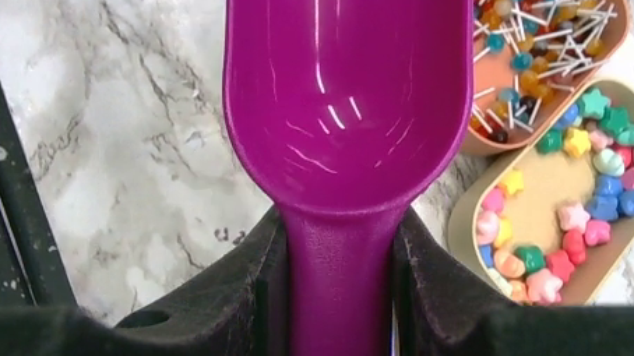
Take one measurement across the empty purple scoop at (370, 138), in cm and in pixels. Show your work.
Actual size ≈ 5.3 cm
Endpoints: (229, 138), (461, 138)
Apparent size = 461 - 229 = 232 px
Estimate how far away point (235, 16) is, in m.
0.134
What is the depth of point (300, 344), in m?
0.114
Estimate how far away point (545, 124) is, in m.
0.372
